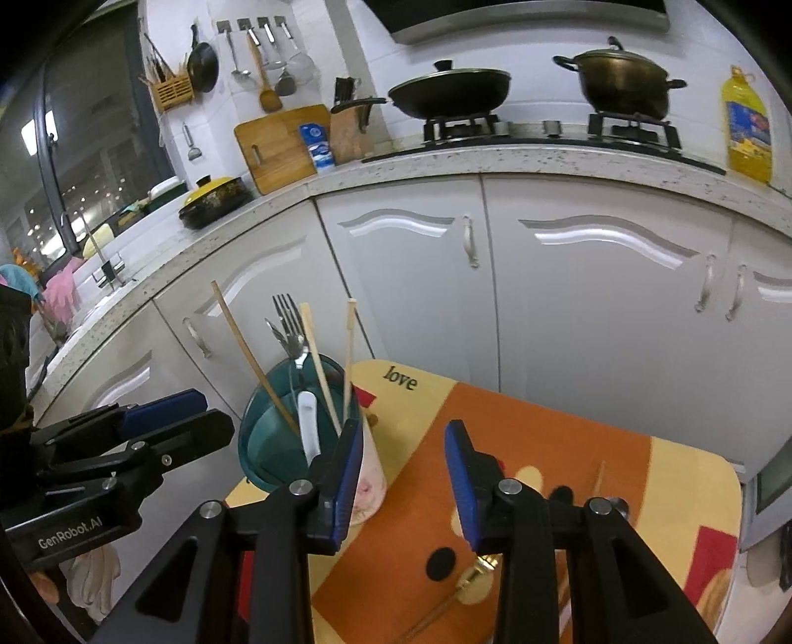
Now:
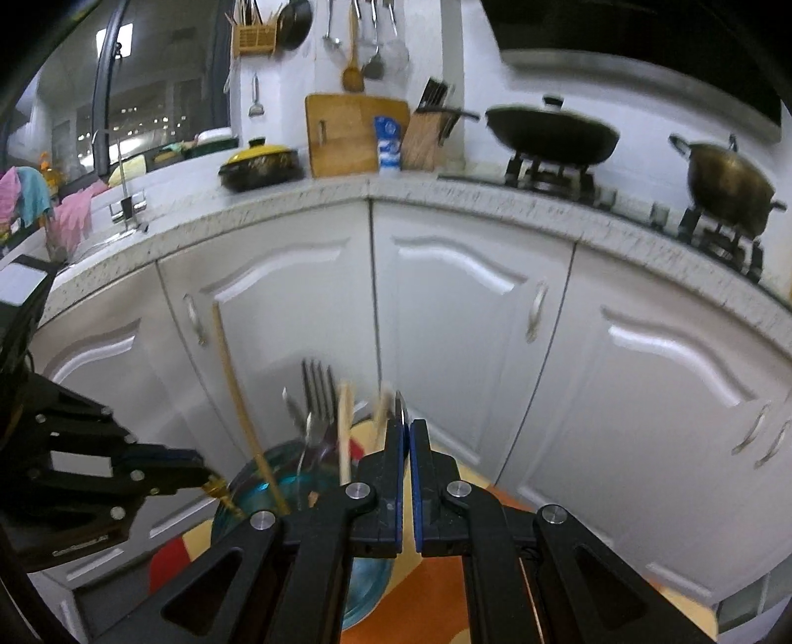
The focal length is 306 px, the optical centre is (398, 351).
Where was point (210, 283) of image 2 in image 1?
[201, 304]
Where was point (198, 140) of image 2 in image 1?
[151, 195]
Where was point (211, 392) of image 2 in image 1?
[226, 397]
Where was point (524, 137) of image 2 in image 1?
[427, 103]
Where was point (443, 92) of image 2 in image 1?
[352, 86]
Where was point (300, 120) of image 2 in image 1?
[236, 150]
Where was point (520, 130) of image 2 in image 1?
[421, 98]
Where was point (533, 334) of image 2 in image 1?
[475, 261]
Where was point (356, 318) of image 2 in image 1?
[332, 301]
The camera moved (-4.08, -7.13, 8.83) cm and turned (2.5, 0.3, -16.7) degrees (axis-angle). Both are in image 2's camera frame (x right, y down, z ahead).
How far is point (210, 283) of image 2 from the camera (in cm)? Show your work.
In image 1: (201, 304)
Lens distortion: too large to triangulate
Estimated depth ≈ 46.2 cm
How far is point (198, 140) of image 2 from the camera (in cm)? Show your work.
In image 1: (151, 195)
Lens distortion: too large to triangulate
Estimated depth ≈ 66.1 cm
